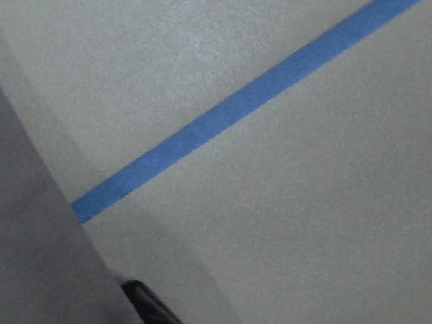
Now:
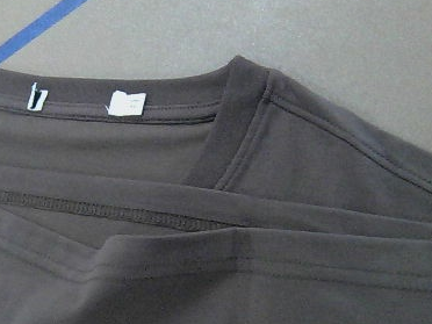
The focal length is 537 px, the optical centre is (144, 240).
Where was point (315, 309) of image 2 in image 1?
out of view
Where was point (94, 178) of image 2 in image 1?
out of view
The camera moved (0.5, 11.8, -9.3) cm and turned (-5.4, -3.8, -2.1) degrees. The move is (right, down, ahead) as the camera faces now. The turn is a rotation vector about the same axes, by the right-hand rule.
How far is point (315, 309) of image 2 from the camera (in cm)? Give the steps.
Match in image 1: out of view, so can't triangulate
Depth ≈ 23.9 cm
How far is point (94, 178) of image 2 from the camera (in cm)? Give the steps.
Match in image 1: out of view, so can't triangulate
Depth ≈ 28.3 cm
